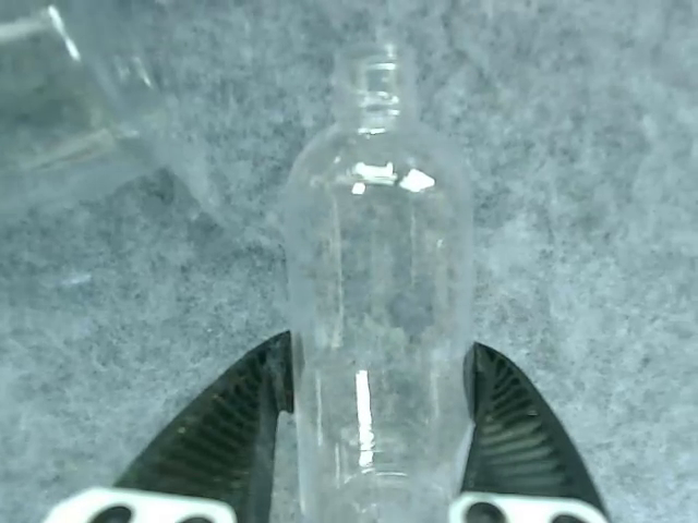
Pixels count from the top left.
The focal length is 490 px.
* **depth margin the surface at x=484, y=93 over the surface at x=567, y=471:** 4.1cm
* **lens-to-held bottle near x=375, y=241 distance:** 11.9cm
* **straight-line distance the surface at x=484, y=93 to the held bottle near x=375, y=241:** 4.7cm
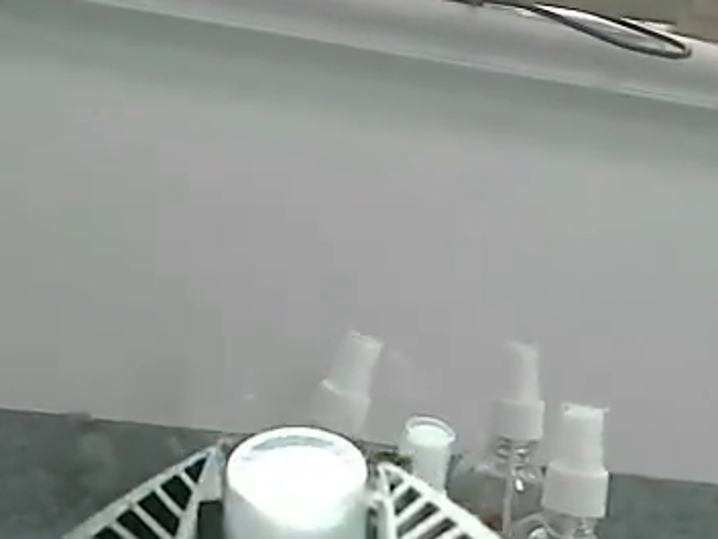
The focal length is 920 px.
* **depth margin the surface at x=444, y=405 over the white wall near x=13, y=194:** 9.5cm
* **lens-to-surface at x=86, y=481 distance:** 47.2cm
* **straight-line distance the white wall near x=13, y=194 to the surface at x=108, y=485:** 16.3cm
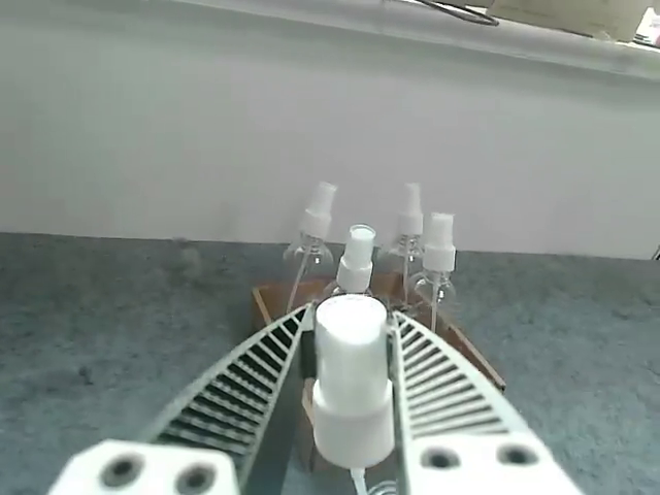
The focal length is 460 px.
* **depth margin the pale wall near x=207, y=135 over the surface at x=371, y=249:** 16.0cm
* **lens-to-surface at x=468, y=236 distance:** 58.2cm
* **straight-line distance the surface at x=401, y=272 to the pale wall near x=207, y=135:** 23.6cm
